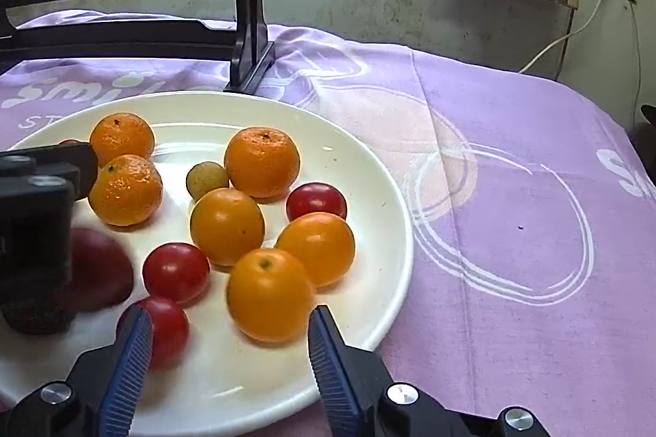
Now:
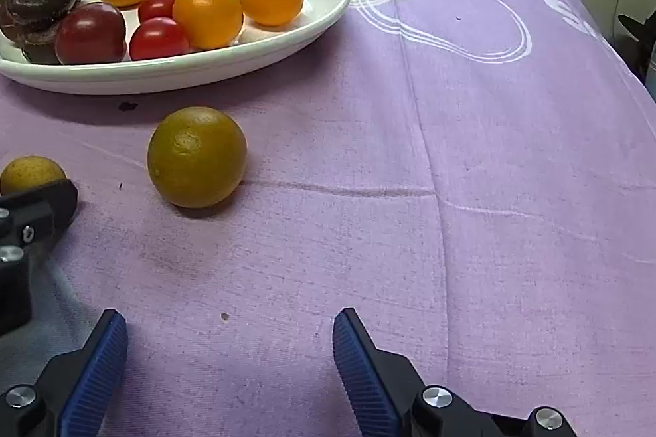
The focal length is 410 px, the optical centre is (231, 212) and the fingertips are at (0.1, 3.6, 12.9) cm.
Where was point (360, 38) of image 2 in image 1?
[415, 285]
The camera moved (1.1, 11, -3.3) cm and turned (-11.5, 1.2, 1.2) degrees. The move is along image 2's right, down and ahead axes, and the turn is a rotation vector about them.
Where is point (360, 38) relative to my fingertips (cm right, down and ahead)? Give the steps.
Match in image 1: (415, 285)
Lens distortion: too large to triangulate
Depth ≈ 23.4 cm
Right of the camera ≈ 8.2 cm
Down from the camera ≈ -11.0 cm
Offset = (right, down, depth) - fingertips = (8.2, -11.0, 23.4) - (0.1, 3.6, 12.9) = (8.1, -14.6, 10.5) cm
Would closing now pinch that exact spot? no
